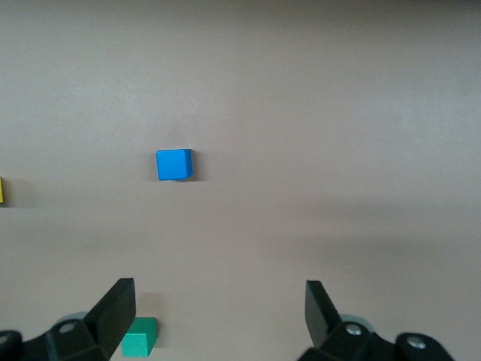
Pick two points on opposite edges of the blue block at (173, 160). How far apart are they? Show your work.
Real size ≈ 4.8 cm
Edge pixels: (173, 150), (175, 179)
Apparent size = √((175 − 173)² + (179 − 150)²) = 29 px
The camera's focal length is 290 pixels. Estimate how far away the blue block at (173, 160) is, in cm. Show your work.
Distance = focal length × real size / apparent size = 290 × 4.8 / 29 = 48.0 cm
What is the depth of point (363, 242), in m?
0.54
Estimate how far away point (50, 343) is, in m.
0.10
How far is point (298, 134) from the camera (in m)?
0.52
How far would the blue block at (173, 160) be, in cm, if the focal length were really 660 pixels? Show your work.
Distance = focal length × real size / apparent size = 660 × 4.8 / 29 = 109.2 cm
